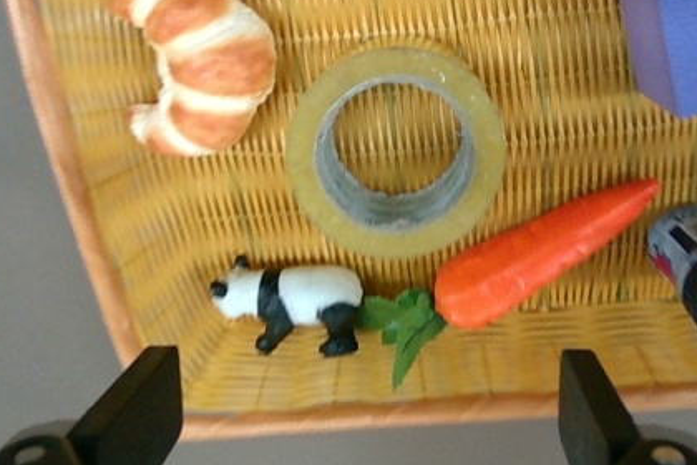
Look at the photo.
Query: How should I move, left or right, to get my gripper in line with the tape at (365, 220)?
Result: left
Query: how much up/down does the arm need to go, in the tool frame, to face the tape straight on
Result: I'd say 0.006 m up.
Query: Tell me the end-effector-frame translation to the croissant.
Result: The move is 0.086 m to the left, 0.099 m up and 0.157 m forward.
